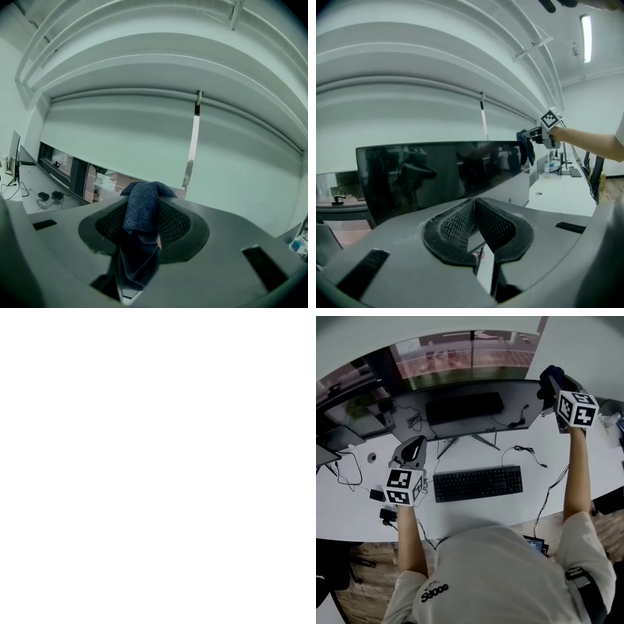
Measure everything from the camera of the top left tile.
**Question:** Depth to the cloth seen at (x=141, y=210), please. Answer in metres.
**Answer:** About 0.086 m.

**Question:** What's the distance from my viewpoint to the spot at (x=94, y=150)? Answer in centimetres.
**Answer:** About 57.1 cm.

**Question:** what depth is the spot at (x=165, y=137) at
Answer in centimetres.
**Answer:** About 54.0 cm.

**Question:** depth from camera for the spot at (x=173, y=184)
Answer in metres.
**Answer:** About 0.504 m.

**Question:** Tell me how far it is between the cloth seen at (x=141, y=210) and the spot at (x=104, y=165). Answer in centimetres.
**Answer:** About 56.0 cm.

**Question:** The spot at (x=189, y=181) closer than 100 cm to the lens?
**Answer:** Yes.

